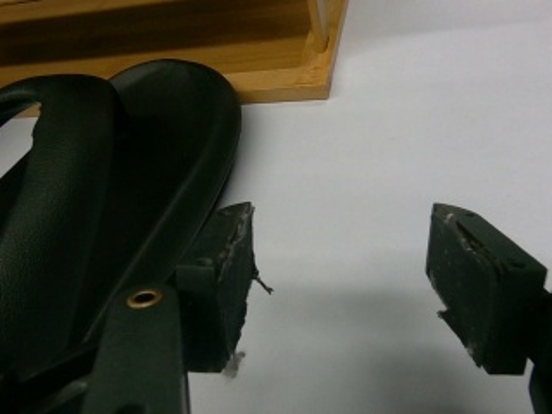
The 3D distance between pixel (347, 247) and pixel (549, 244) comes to 3.0 inches.
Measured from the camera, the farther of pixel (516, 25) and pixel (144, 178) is pixel (516, 25).
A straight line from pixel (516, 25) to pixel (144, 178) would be 9.2 inches long.
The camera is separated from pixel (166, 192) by 6.5 inches.
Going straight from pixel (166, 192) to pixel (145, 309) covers 4.1 inches.
